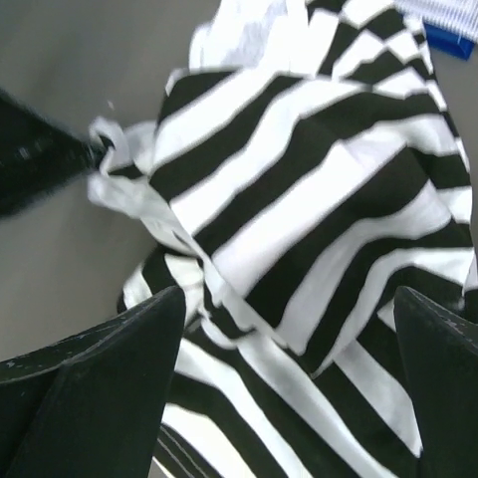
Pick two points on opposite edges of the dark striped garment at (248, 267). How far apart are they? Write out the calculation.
Physical span ≈ 21.0 cm
Edges: (121, 299), (470, 212)
Apparent span = √((470 - 121)² + (299 - 212)²) = 360 px
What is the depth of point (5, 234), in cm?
25.5
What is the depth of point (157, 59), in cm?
27.4
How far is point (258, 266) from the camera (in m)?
0.14
